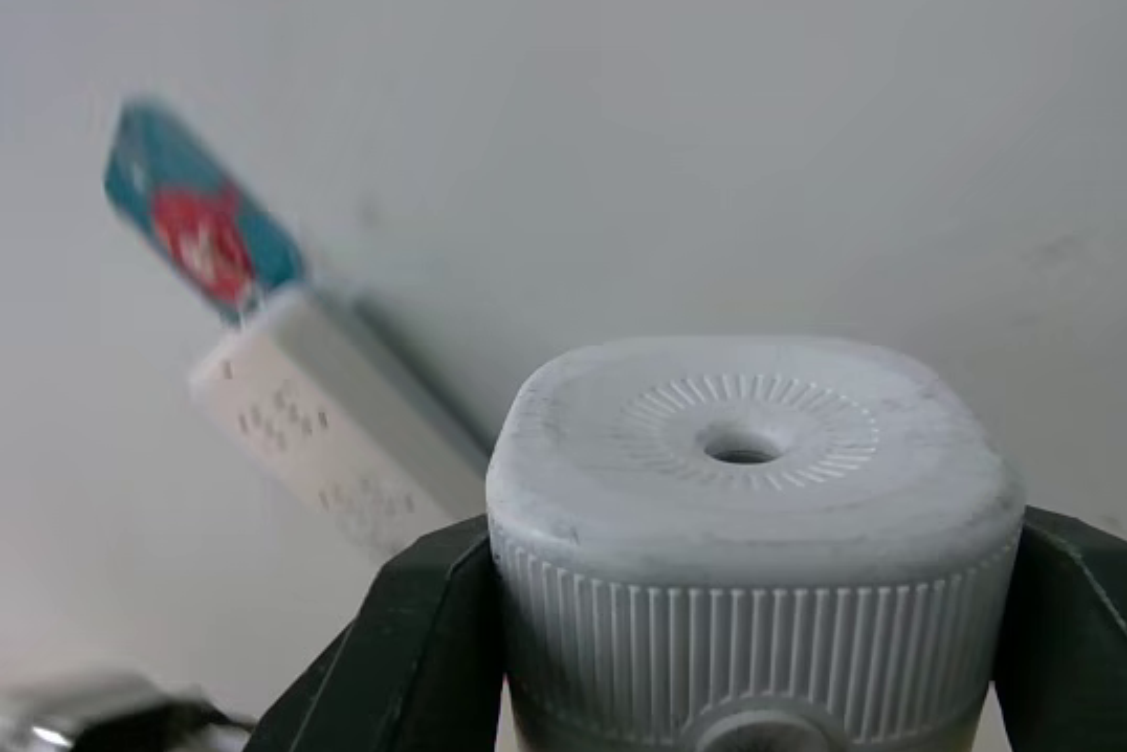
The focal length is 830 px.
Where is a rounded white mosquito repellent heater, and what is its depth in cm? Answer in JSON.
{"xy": [750, 574], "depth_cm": 6.9}
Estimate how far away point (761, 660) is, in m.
0.072
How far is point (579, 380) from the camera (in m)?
0.105
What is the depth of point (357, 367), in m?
0.268
